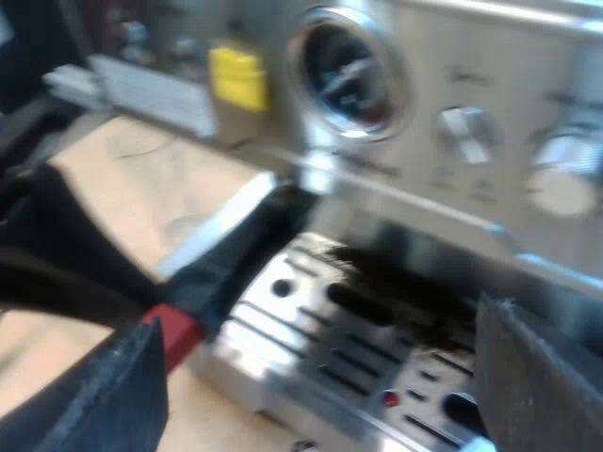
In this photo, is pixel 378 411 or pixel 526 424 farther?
pixel 378 411

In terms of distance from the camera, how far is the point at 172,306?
0.827 ft

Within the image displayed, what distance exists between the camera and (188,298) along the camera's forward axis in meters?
0.257

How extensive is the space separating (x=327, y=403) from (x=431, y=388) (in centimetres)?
6.5

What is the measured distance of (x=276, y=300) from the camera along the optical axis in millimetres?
426

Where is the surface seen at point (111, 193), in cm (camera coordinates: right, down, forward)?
(-22.3, -4.9, 65.2)

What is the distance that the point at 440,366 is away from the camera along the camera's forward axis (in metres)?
0.371

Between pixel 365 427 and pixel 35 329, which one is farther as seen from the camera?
pixel 35 329

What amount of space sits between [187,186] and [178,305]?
1.350 ft

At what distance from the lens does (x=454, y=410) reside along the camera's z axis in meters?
0.350

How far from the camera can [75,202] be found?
23.7 centimetres

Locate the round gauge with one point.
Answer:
[344, 71]

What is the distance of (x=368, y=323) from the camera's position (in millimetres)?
402

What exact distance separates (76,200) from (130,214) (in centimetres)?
39.3

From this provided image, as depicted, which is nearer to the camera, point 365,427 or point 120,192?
point 365,427

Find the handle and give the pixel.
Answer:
(240,250)

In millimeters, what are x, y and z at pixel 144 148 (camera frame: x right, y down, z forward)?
(-204, -109, 715)

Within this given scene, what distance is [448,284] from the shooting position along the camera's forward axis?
0.406 meters

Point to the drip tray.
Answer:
(358,348)

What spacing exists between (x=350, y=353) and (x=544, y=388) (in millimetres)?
307
